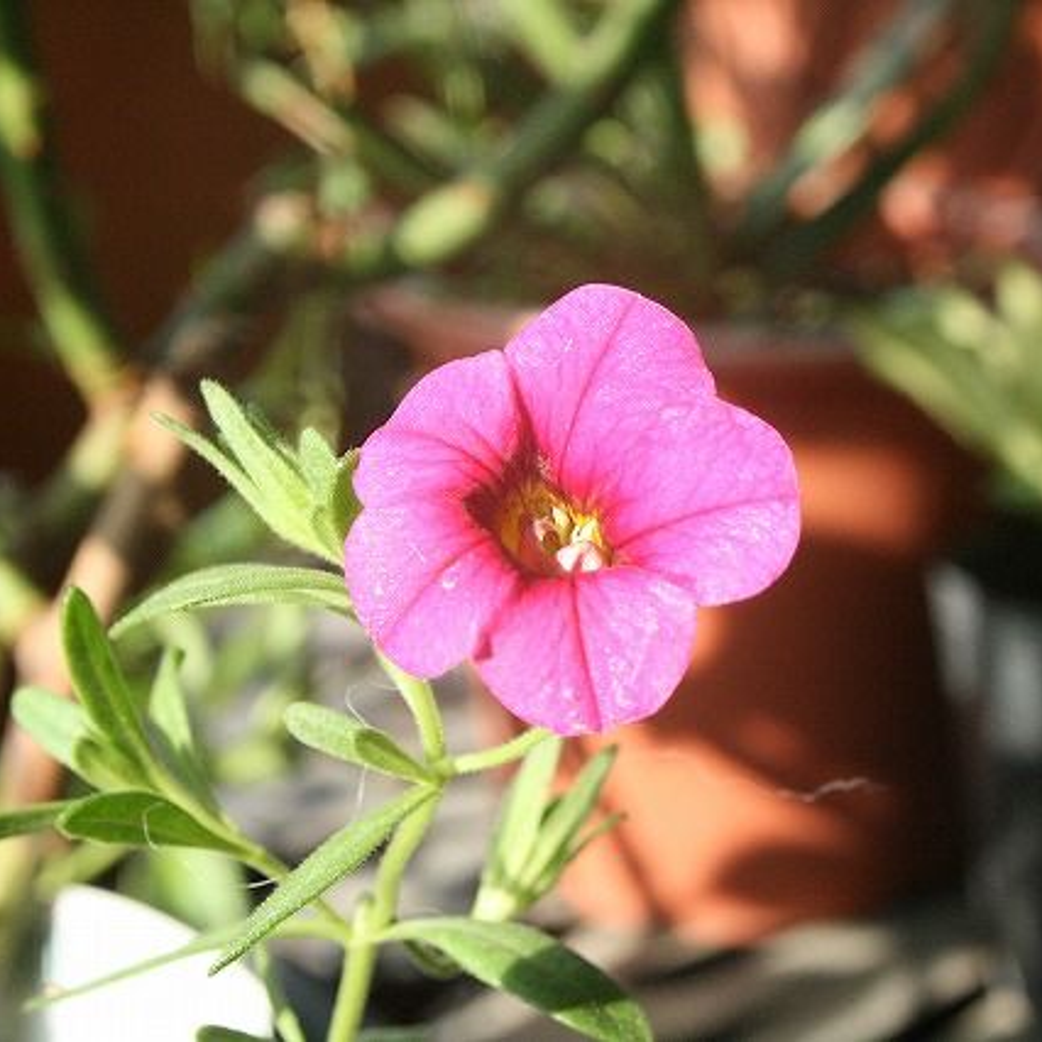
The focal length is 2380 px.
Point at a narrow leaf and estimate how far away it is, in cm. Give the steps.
Position in the image: (240, 593)
Edges: (113, 624), (343, 583)
Size in the image = √((343 − 113)² + (624 − 583)²) = 234 px
Physical size ≈ 1.6 cm
Distance from the camera = focal length × physical size ÷ size in the image = 2380 × 1.6 ÷ 234 = 16.3 cm
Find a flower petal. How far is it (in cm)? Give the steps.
Position in the image: (588, 649)
Edges: (483, 676), (693, 622)
Size in the image = √((693 − 483)² + (676 − 622)²) = 217 px
Physical size ≈ 1.4 cm
Distance from the camera = focal length × physical size ÷ size in the image = 2380 × 1.4 ÷ 217 = 15.4 cm
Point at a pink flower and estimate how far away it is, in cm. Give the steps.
Position in the image: (568, 512)
Edges: (377, 639), (739, 409)
Size in the image = √((739 − 377)² + (639 − 409)²) = 429 px
Physical size ≈ 2.9 cm
Distance from the camera = focal length × physical size ÷ size in the image = 2380 × 2.9 ÷ 429 = 16.1 cm
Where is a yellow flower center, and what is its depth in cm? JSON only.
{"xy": [551, 532], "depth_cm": 16.8}
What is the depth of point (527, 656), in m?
0.15
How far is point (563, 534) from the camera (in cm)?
16.7
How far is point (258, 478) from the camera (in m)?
0.17
